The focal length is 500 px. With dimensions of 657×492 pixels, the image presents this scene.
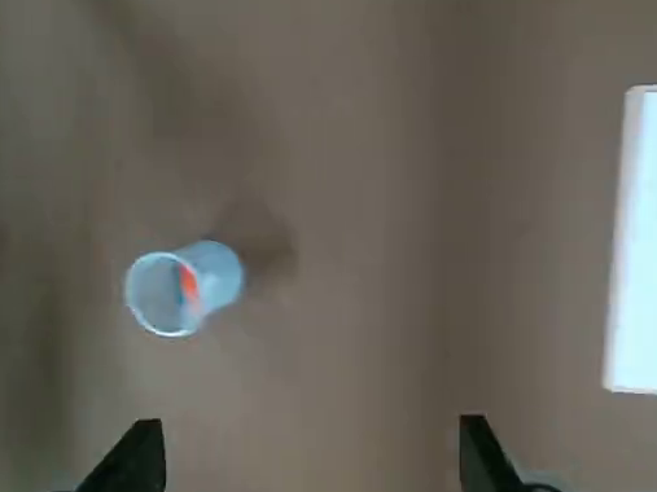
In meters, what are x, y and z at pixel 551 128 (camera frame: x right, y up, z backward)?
(0.222, 0.117, -0.490)

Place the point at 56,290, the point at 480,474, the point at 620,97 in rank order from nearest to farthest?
the point at 480,474
the point at 620,97
the point at 56,290

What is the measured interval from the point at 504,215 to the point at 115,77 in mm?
477

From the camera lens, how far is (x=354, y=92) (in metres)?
0.534

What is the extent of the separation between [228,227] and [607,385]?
1.479 feet

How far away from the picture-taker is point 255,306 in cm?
60.5

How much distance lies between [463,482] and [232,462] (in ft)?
1.912

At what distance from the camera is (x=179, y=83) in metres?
0.584

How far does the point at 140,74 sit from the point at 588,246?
53.5 cm

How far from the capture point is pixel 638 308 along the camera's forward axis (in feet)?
1.626

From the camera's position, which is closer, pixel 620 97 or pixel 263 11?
pixel 620 97

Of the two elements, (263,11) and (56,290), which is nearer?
(263,11)

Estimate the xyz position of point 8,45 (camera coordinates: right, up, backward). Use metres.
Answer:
(-0.401, 0.251, -0.636)

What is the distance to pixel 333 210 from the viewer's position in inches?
22.09

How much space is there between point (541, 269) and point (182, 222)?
0.413m

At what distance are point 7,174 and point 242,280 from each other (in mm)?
357

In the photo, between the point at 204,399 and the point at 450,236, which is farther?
the point at 204,399

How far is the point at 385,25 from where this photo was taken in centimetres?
51.5

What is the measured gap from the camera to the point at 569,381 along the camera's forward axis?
525mm

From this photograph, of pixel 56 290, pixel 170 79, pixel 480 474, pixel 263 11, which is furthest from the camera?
pixel 56 290

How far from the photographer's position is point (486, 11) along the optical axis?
0.488 meters

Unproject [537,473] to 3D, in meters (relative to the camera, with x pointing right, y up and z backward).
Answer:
(0.232, -0.253, -0.549)

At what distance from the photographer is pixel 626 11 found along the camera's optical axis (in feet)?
1.498
